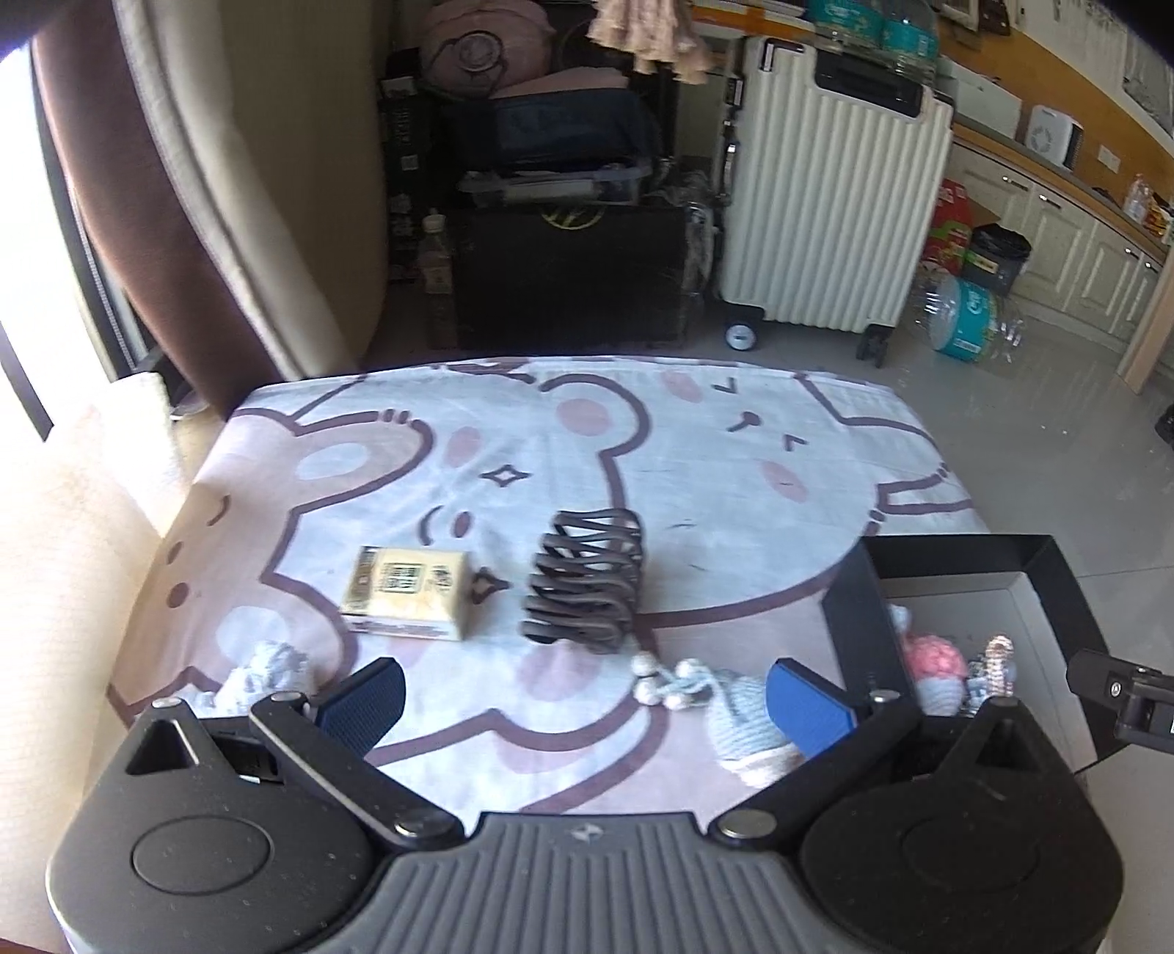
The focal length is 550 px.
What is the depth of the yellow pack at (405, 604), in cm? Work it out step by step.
Physical size ~ 5.5 cm
Edge pixels: (403, 637), (410, 549)
Apparent size = sqrt((410 - 403)**2 + (637 - 549)**2) = 88 px
Distance from the camera = focal length * physical size / apparent size = 550 * 5.5 / 88 = 34.4 cm
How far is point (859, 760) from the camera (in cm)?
7.2
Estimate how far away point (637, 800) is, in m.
0.265
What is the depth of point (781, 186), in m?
0.659
